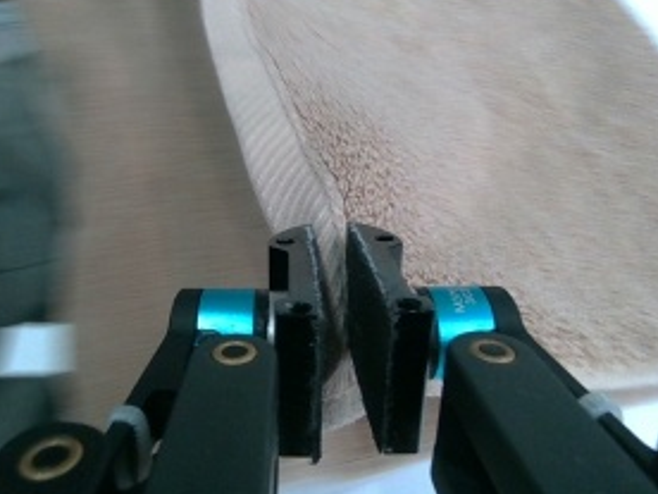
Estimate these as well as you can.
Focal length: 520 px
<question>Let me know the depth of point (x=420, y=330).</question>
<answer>8 cm</answer>
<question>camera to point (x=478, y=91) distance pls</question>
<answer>26 cm</answer>
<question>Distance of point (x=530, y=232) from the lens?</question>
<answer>22 cm</answer>
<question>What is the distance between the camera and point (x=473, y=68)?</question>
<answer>27 cm</answer>
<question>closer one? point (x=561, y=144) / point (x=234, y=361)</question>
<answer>point (x=234, y=361)</answer>
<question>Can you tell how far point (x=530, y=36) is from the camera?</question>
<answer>29 cm</answer>
